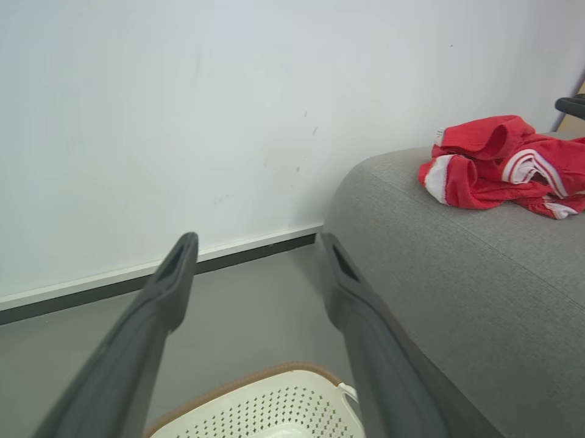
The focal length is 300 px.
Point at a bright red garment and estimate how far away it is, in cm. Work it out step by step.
Pixel: (498, 163)
Opposite edges: (512, 200), (521, 119)
Apparent size = √((521 − 512)² + (200 − 119)²) = 81 px
Actual size ≈ 11.8 cm
Depth = focal length × actual size / apparent size = 300 × 11.8 / 81 = 43.7 cm
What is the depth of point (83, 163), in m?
0.492
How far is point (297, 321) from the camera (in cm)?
66.0
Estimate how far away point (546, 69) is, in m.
0.929
